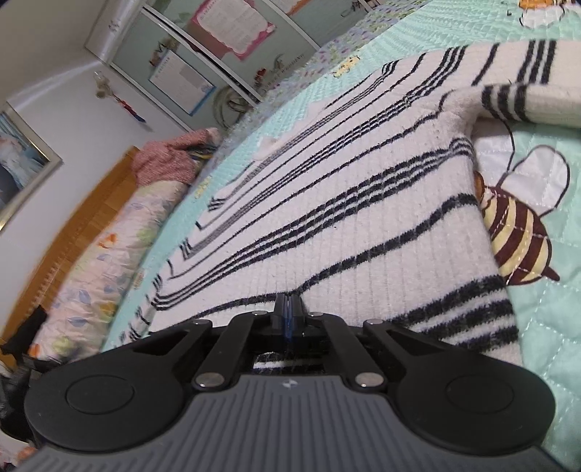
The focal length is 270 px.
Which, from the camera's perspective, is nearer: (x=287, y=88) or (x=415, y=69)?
(x=415, y=69)

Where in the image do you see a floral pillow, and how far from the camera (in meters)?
(109,254), 0.854 meters

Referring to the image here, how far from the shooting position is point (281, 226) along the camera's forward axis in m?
0.205

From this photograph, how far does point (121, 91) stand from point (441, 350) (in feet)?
9.318

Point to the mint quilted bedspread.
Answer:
[545, 327]

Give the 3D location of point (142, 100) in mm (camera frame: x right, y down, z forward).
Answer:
(-1435, -1314, 2063)

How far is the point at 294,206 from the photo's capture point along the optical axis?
208 mm

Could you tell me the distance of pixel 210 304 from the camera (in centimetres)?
21.8

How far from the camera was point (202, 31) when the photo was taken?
166.8 cm

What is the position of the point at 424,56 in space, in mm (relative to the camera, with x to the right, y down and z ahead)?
(127, -172, 193)

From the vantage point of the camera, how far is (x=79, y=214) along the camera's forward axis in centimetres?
124.8

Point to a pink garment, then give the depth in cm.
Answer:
(171, 160), 124.1 cm

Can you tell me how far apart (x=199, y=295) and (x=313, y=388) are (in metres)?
0.219

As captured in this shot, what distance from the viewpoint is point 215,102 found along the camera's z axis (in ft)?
7.123

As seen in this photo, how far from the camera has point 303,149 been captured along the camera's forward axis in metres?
0.280

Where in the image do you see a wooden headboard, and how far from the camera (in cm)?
(73, 225), 119.3 cm

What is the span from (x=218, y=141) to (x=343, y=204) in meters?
1.530

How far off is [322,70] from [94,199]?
1520mm

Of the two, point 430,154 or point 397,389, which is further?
point 430,154

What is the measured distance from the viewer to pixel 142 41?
1700 mm

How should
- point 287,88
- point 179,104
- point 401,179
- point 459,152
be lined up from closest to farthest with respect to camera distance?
point 459,152 → point 401,179 → point 287,88 → point 179,104

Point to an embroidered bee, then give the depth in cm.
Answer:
[516,232], 7.6 cm

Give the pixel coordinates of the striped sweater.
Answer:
(327, 203)
